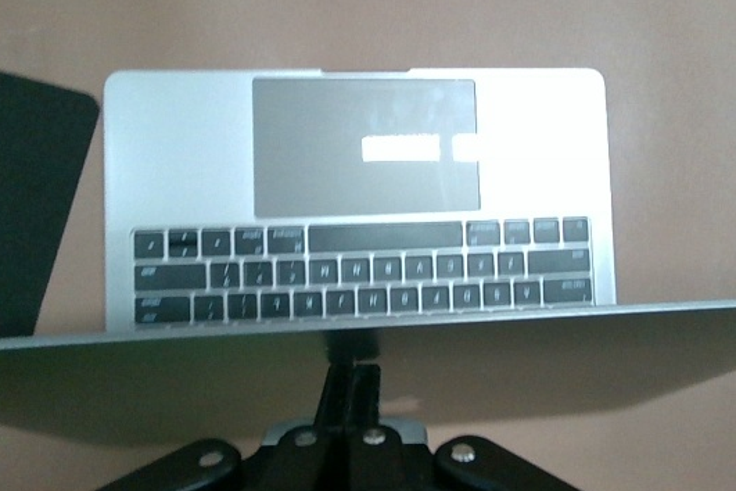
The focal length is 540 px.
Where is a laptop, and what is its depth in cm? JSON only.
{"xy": [283, 201], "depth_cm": 31.3}
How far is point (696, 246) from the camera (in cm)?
34.3
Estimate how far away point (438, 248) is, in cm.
32.1
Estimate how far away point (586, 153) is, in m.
0.335
